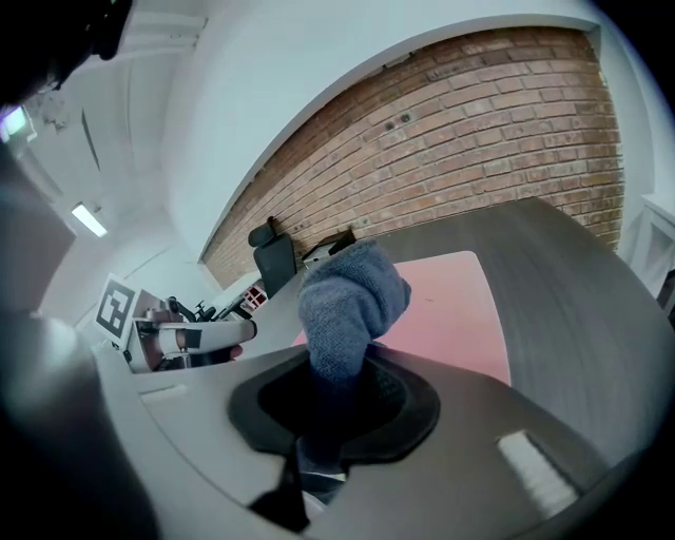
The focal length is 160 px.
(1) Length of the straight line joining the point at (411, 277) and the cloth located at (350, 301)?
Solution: That's roughly 37.1cm.
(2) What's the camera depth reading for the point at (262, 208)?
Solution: 116.3cm, roughly.
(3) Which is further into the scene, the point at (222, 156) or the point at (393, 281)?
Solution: The point at (222, 156).
